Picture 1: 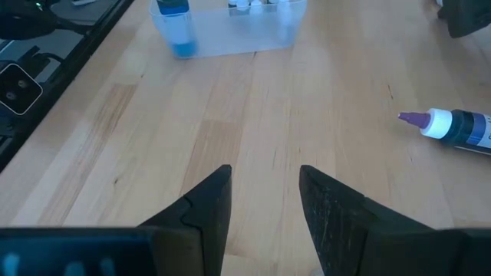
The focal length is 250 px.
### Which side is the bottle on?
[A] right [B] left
A

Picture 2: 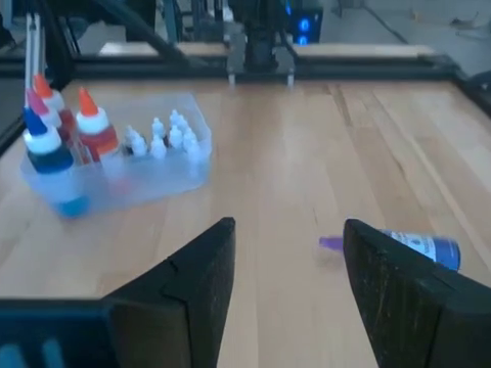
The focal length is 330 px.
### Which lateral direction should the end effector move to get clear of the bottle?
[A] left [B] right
B

